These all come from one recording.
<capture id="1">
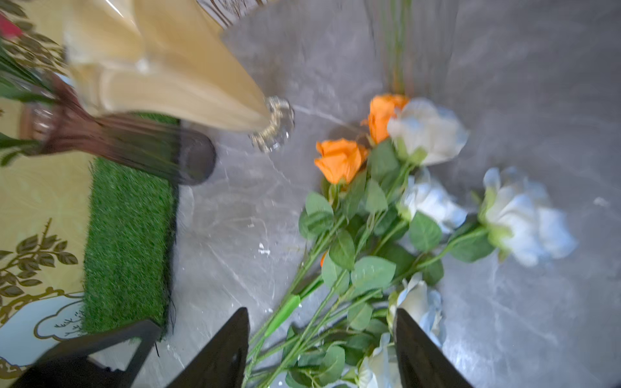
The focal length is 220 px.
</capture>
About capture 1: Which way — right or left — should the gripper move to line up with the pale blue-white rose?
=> right
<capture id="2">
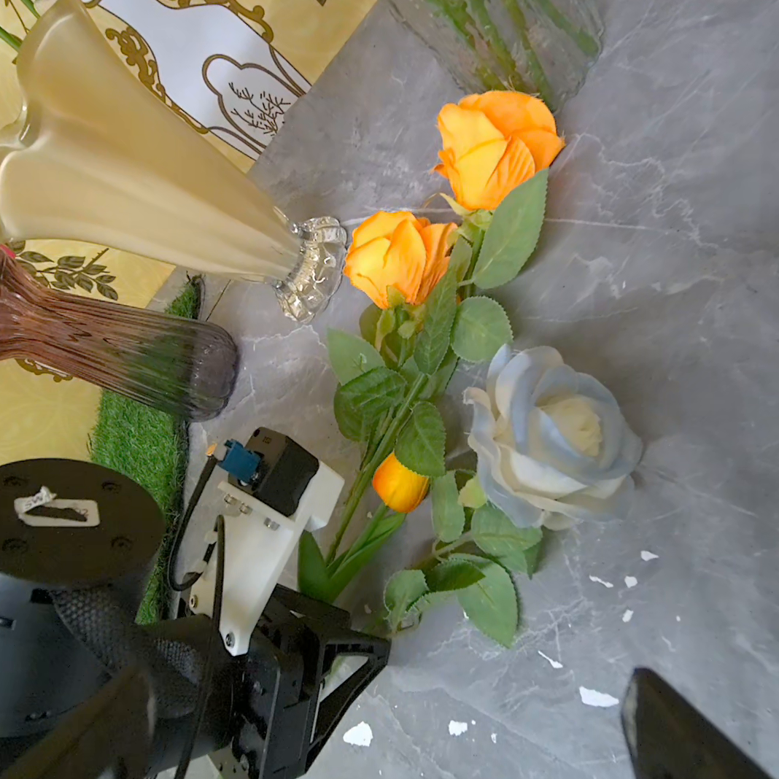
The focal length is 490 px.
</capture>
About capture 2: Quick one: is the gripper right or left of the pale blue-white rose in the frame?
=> left
